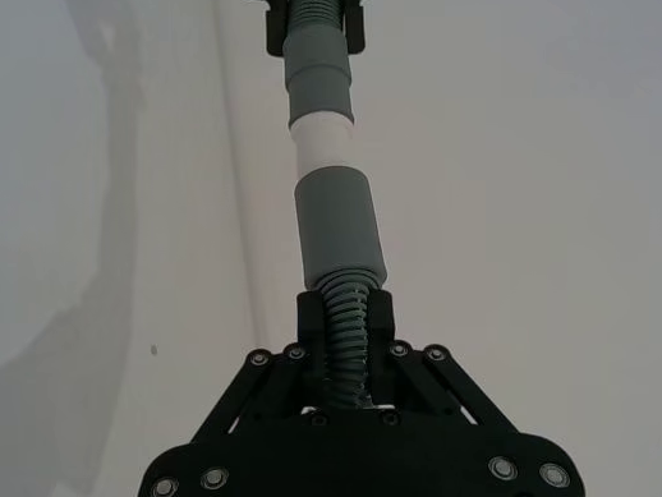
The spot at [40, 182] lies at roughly 197 mm from the camera.
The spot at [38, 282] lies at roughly 189 mm from the camera.
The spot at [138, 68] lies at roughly 273 mm from the camera.
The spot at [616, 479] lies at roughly 371 mm from the camera.
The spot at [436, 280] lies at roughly 415 mm from the camera.
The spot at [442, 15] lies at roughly 460 mm from the camera.
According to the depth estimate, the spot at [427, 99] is 449 mm from the camera.
